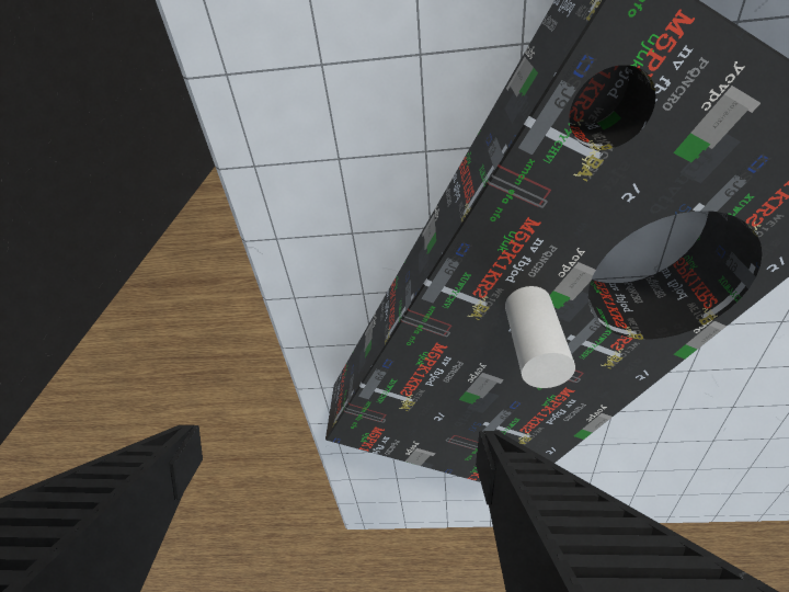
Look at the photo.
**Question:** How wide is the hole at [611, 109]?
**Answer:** 1.8 cm

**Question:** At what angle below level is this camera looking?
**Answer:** 51°

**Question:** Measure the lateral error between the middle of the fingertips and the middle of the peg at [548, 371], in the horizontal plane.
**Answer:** 5.5 cm

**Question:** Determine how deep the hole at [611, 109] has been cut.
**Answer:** 1.6 cm

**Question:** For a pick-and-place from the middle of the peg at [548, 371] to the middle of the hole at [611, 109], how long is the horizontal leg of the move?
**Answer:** 5.7 cm

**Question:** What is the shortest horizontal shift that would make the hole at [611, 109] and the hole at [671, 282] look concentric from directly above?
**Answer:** 5.6 cm

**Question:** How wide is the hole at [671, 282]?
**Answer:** 4.5 cm

